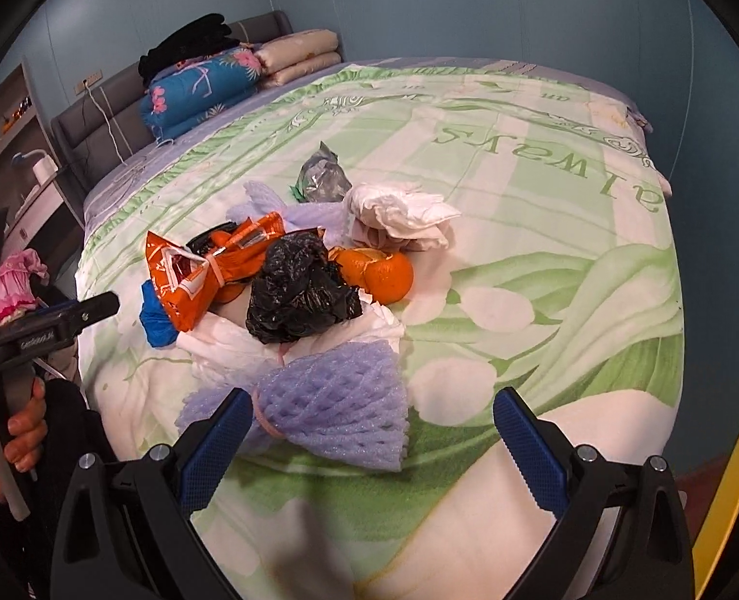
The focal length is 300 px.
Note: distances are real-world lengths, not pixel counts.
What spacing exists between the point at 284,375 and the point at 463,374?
100 millimetres

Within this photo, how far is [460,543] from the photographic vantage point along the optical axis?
10.5 cm

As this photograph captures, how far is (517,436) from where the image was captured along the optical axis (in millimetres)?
89

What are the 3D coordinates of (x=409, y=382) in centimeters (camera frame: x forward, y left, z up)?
(16.7, -2.3, -4.8)

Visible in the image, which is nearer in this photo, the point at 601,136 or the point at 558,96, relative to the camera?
the point at 601,136

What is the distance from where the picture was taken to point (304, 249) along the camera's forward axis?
0.157 meters

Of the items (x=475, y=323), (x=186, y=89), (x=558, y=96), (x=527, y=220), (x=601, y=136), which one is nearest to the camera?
(x=475, y=323)

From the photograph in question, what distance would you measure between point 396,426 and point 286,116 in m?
0.778

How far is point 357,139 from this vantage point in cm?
42.8

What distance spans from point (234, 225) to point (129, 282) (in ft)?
0.669

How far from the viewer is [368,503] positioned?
12.6 cm

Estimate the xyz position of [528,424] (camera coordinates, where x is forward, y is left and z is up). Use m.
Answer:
(0.084, -0.053, -0.042)

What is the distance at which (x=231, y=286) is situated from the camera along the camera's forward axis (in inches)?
9.20

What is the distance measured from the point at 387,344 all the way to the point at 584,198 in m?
0.271

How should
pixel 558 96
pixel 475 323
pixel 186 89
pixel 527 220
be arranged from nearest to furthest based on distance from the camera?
pixel 475 323 < pixel 527 220 < pixel 558 96 < pixel 186 89

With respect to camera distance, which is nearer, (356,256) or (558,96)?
(356,256)

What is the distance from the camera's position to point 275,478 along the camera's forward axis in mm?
140

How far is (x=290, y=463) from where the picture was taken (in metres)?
0.145

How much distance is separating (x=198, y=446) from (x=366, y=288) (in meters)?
0.143

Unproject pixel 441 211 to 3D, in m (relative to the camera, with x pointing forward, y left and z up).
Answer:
(0.182, -0.046, 0.057)

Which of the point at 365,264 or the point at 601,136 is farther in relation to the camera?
the point at 601,136

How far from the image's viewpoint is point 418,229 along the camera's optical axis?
0.600 ft

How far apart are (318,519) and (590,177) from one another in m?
0.417
